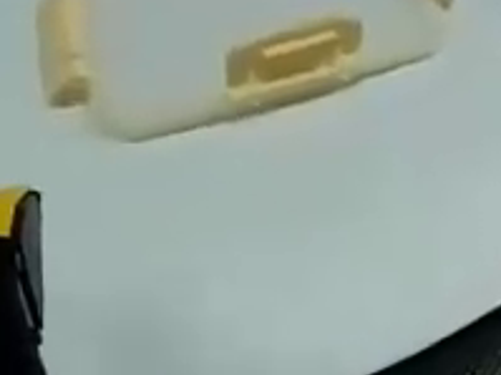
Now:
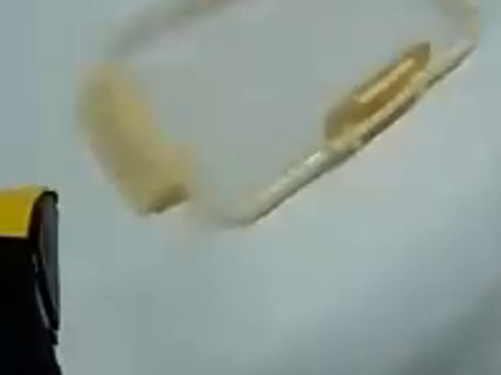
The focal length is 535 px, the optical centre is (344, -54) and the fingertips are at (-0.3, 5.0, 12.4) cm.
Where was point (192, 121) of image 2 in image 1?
[123, 41]
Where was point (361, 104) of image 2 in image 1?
[266, 57]
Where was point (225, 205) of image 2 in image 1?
[117, 118]
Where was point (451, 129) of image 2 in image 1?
[378, 120]
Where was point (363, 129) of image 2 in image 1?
[274, 90]
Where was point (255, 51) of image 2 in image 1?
out of view
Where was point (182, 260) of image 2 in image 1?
[65, 155]
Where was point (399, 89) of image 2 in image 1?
[319, 60]
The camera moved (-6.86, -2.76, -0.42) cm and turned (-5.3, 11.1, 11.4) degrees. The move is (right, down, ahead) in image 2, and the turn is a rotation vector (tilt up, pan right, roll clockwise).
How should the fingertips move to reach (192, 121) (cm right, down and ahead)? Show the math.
Match in image 1: (123, 41)
Lens distortion: noticeable, but triangulation still works here
With the camera's turn undone = (123, 41) rotated by (5.3, -11.1, -11.4) degrees = (17, 54)
Disparity in x = 17 - 192 = -175 px
Pixels from centre = 17 - 344 = -327 px
Depth = (focal length × move right - pixels from centre × move ahead) / disparity = (535 × (-6.86) - (-327) × (-0.42)) / (-175) = (-3670.1 - 137.34) / (-175) = -3807.44 / (-175) = 21.8 cm
Right of the camera ≈ -6.6 cm
Down from the camera ≈ 7.6 cm
Offset = (right, down, depth) - fingertips = (-6.6, 7.6, 21.8) - (-0.3, 5.0, 12.4) = (-6.3, 2.6, 9.4) cm
Would closing now pinch that exact spot? no
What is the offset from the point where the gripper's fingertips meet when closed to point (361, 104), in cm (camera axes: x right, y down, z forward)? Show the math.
Match in image 1: (266, 57)
Lens distortion: small
With the camera's turn undone = (266, 57) rotated by (5.3, -11.1, -11.4) degrees = (178, 34)
Disparity in x = 178 - 361 = -183 px
Pixels from centre = 178 - 344 = -166 px
Depth = (focal length × move right - pixels from centre × move ahead) / disparity = (535 × (-6.86) - (-166) × (-0.42)) / (-183) = (-3670.1 - 69.72) / (-183) = -3739.82 / (-183) = 20.4 cm
Right of the camera ≈ 0.7 cm
Down from the camera ≈ 6.2 cm
Offset = (right, down, depth) - fingertips = (0.7, 6.2, 20.4) - (-0.3, 5.0, 12.4) = (1.0, 1.2, 8.0) cm
Would closing now pinch that exact spot? no
